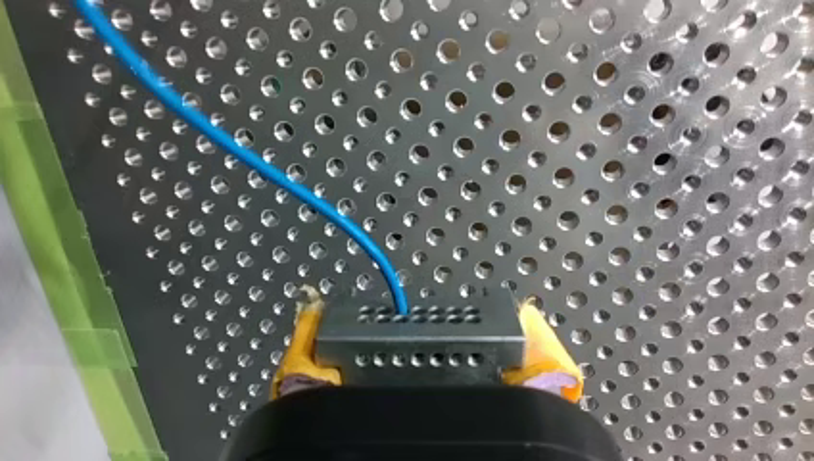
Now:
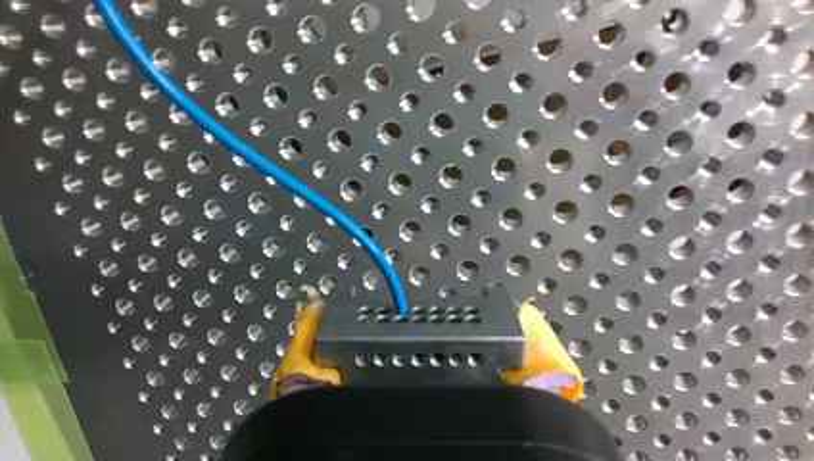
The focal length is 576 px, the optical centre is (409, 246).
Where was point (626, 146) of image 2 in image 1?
[620, 165]
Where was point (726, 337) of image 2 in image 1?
[708, 327]
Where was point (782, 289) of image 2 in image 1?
[755, 285]
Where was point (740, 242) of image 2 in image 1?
[718, 246]
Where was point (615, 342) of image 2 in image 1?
[612, 332]
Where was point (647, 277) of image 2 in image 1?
[639, 276]
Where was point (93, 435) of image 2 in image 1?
[156, 412]
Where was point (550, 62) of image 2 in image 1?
[554, 96]
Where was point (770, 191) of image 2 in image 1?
[743, 203]
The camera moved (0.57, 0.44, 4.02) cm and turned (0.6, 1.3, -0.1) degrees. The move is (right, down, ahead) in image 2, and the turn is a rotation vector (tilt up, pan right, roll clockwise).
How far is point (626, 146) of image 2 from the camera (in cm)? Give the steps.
Match in image 1: (620, 165)
Lens distortion: small
Without the rotation = (620, 165) rotated by (-0.6, -1.3, 0.1) degrees = (605, 172)
Parallax in y = 172 − 146 = 26 px
Pixels from centre = 172 − 246 = -74 px
Depth = (focal length × move down − pixels from centre × move ahead) ÷ parallax = (576 × 0.44 − (-74) × 4.02) ÷ 26 = (253.44 − (-297.48)) ÷ 26 = 550.92 ÷ 26 = 21.2 cm
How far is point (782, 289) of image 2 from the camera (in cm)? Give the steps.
Match in image 1: (755, 285)
Lens distortion: small
Without the rotation = (755, 285) rotated by (-0.6, -1.3, 0.1) degrees = (738, 291)
Parallax in x = 738 − 782 = -44 px
Pixels from centre = 738 − 409 = 329 px
Depth = (focal length × move right − pixels from centre × move ahead) ÷ parallax = (576 × 0.57 − 329 × 4.02) ÷ (-44) = (328.32 − 1322.58) ÷ (-44) = -994.26 ÷ (-44) = 22.6 cm
